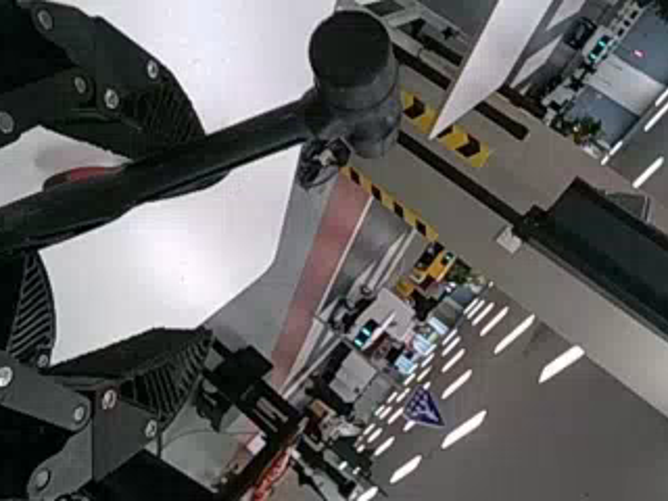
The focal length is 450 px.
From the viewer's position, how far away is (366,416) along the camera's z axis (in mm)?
10947

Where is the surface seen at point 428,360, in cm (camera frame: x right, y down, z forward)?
(251.7, 288.9, 1179.7)

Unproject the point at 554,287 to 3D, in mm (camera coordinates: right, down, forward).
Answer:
(1262, 209, 2508)

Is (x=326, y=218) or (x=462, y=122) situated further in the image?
(x=326, y=218)

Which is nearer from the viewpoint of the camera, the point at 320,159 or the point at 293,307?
the point at 320,159

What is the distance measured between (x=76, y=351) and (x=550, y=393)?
526.8 cm

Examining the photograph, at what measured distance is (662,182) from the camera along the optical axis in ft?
21.02

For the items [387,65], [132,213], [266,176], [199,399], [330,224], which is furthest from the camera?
[330,224]

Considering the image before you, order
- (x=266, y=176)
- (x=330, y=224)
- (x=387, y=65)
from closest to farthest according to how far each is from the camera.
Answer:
(x=387, y=65) < (x=266, y=176) < (x=330, y=224)

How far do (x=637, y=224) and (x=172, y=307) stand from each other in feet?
5.09

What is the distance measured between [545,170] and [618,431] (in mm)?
2173

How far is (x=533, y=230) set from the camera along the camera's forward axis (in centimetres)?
159.1

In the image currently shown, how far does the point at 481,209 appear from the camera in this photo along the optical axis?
2543 millimetres

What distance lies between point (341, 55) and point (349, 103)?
1.3 cm

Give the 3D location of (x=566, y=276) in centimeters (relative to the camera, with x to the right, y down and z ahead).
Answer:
(129.2, 14.5, 242.4)

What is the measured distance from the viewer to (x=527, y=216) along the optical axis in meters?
1.64

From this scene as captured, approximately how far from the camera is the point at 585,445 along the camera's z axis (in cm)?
351.5

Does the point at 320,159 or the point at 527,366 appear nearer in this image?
the point at 320,159

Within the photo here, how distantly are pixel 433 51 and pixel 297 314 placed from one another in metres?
3.40

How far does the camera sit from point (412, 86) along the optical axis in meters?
2.56

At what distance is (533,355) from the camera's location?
6199mm

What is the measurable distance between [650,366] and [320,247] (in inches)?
110.57

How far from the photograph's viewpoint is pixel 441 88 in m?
2.51
